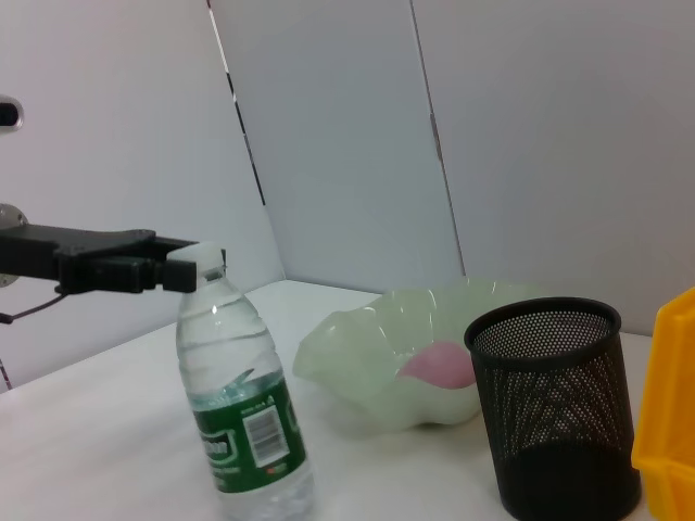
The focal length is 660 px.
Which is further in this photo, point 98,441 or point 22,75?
point 22,75

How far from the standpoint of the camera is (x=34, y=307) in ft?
2.803

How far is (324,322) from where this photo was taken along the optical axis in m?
0.591

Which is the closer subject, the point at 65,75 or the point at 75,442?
the point at 75,442

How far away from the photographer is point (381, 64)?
27.11 inches

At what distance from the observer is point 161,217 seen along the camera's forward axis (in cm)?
92.9

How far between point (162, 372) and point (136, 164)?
1.029 ft

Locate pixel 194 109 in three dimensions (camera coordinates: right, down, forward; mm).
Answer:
(-227, -217, 939)

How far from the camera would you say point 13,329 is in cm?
84.3

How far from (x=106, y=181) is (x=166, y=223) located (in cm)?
9.6

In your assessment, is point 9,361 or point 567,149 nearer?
point 567,149

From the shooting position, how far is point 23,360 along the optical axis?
0.852m

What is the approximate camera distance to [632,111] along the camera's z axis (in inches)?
19.63

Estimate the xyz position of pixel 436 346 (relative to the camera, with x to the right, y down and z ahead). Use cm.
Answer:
(6.2, 6.5, 50.1)

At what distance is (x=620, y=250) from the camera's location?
0.549 m

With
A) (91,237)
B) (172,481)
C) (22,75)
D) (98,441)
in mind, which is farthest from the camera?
(22,75)

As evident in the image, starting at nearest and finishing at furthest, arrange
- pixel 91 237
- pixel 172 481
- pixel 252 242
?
1. pixel 91 237
2. pixel 172 481
3. pixel 252 242

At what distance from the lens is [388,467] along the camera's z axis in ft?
1.476

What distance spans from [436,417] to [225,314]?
6.83 inches

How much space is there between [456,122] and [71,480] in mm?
467

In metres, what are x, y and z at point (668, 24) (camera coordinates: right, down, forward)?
(0.216, -0.164, 0.457)

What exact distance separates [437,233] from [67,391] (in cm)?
45.9

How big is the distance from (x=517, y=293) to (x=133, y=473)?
0.354m
